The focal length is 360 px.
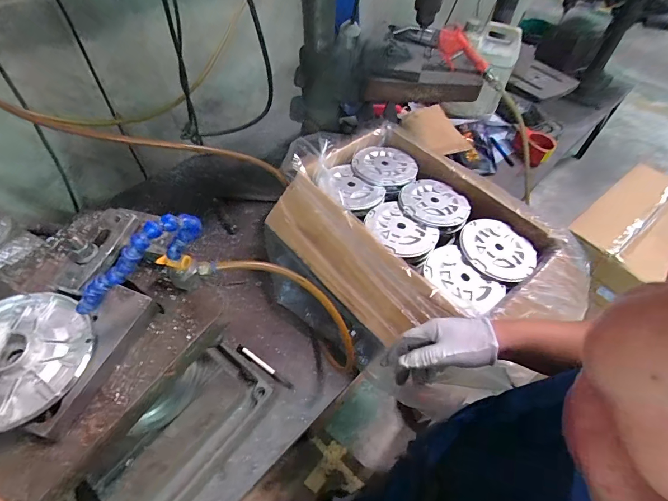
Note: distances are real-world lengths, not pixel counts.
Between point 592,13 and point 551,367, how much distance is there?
1686 millimetres

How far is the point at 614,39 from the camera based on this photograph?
4.743ft

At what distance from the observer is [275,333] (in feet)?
2.43

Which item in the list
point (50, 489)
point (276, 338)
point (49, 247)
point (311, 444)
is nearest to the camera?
point (50, 489)

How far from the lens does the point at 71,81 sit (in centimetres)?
88.6

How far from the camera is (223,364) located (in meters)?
0.65

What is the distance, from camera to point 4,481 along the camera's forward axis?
0.33 meters

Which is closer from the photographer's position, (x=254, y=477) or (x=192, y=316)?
(x=192, y=316)

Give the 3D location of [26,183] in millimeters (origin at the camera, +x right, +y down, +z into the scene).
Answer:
(-824, -179, 964)

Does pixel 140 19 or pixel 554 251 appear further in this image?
pixel 140 19

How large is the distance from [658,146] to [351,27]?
2.02m

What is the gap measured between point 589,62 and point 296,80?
1388mm

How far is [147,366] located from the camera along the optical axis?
383 millimetres

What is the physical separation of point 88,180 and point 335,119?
0.74 meters

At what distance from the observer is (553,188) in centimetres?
184.1

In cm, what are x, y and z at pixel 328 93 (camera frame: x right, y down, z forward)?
(-1.5, -39.3, 89.8)

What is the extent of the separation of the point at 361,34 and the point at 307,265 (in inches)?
22.59

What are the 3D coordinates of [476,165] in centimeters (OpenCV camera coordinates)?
(40.3, -23.9, 101.4)

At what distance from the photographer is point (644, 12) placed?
4.338 feet

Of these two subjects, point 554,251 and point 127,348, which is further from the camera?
point 554,251

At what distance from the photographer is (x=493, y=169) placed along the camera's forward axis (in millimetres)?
1024

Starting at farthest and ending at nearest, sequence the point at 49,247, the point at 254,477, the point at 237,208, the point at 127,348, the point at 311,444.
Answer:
the point at 311,444
the point at 237,208
the point at 254,477
the point at 49,247
the point at 127,348

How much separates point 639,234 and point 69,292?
1165 mm
